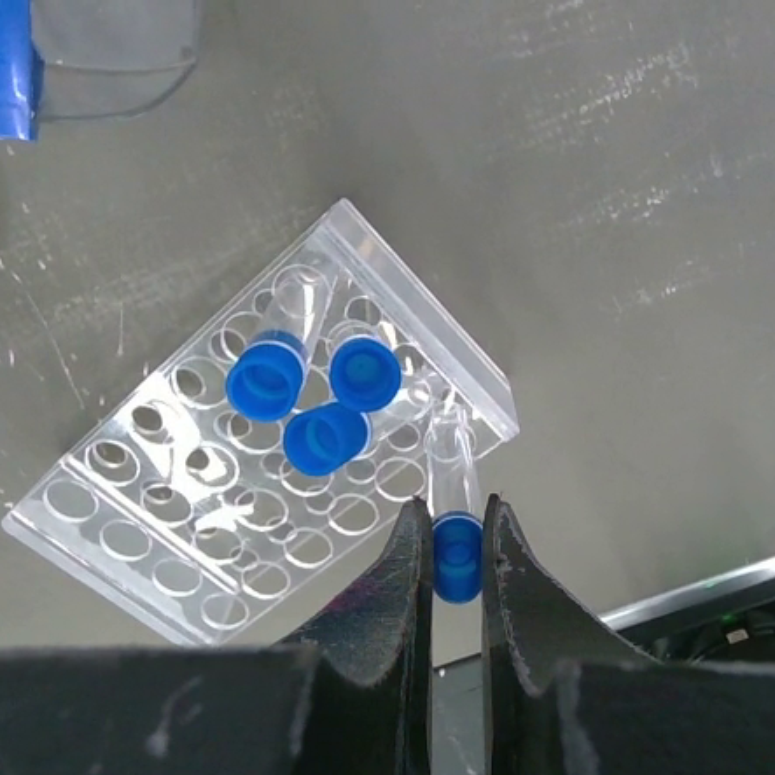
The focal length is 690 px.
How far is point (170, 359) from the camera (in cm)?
21.2
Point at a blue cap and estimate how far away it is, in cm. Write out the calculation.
Position in the image: (364, 375)
Edges: (365, 338), (365, 411)
Apparent size = 411 - 338 = 73 px
Actual size ≈ 1.6 cm
Distance = focal length × actual size / apparent size = 690 × 1.6 / 73 = 15.1 cm
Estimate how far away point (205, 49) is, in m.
0.173
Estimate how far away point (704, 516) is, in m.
0.252
